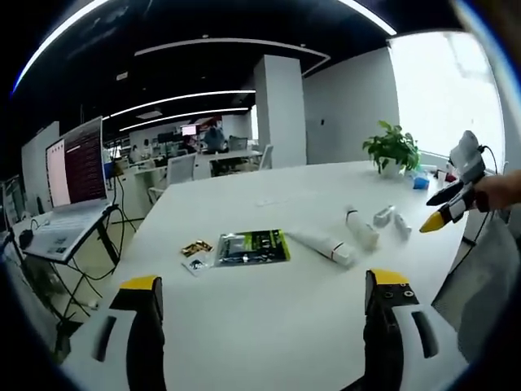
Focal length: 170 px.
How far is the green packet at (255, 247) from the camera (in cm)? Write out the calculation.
Physical size ≈ 16.0 cm
Edge pixels: (217, 250), (286, 245)
Size in pixels = √((286 − 217)² + (250 − 245)²) = 69 px
Depth = focal length × physical size ÷ size in pixels = 170 × 16.0 ÷ 69 = 39.4 cm
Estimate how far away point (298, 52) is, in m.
2.582
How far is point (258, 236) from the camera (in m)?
0.424
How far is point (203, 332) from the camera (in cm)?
18.1
